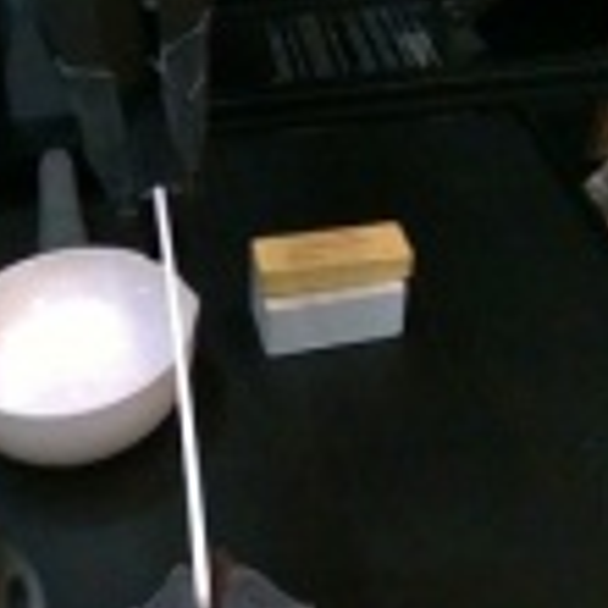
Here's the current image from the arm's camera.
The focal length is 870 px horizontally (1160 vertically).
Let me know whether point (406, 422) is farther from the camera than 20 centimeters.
yes

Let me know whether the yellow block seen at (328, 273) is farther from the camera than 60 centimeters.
no

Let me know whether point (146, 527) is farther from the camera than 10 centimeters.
yes

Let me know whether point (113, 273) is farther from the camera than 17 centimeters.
yes

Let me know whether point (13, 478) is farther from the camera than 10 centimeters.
yes

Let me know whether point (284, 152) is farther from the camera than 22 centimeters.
yes

